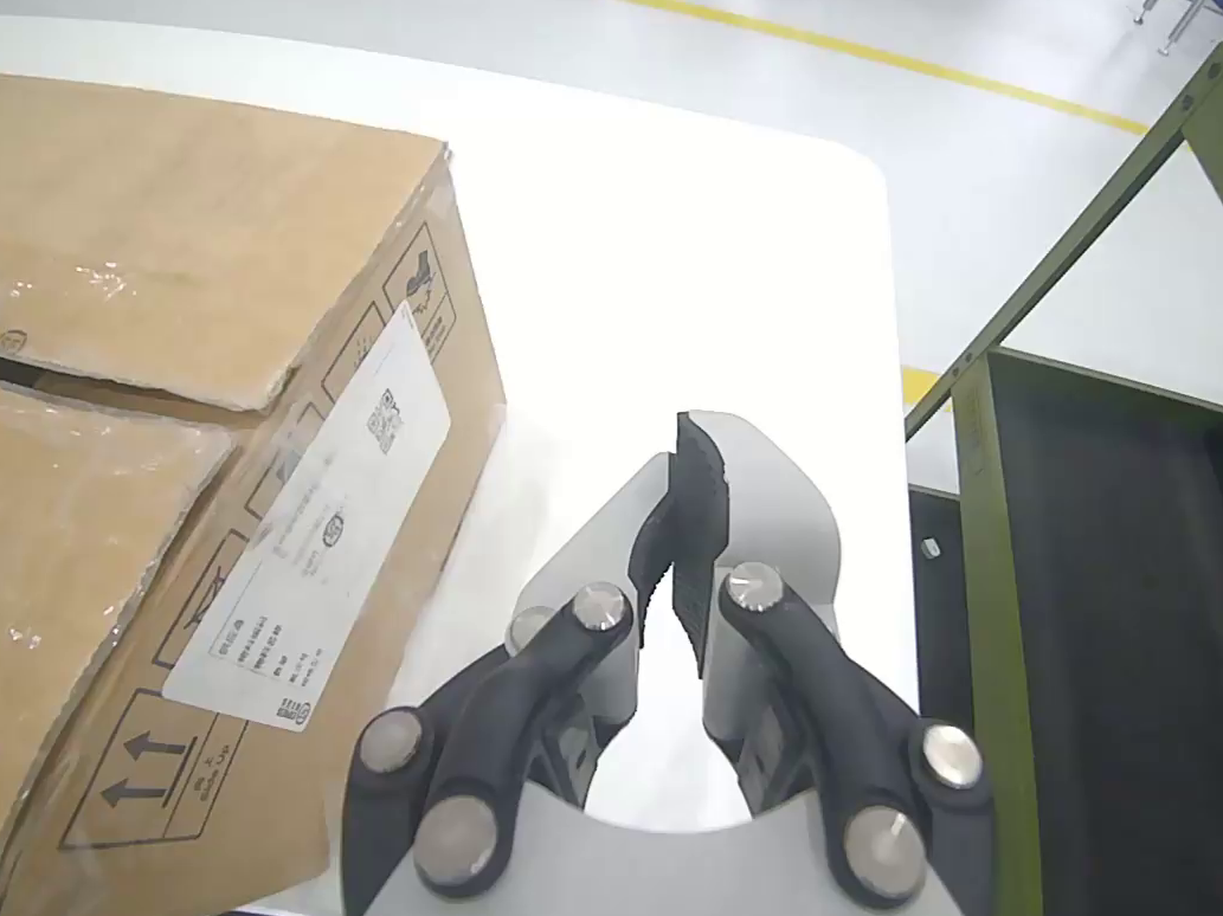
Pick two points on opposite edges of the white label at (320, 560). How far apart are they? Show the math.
Real size ≈ 13.0 cm
Edge pixels: (228, 714), (434, 372)
Apparent size = √((434 − 228)² + (714 − 372)²) = 399 px
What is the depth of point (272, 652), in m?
0.165
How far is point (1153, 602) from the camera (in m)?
0.531
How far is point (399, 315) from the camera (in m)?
0.189
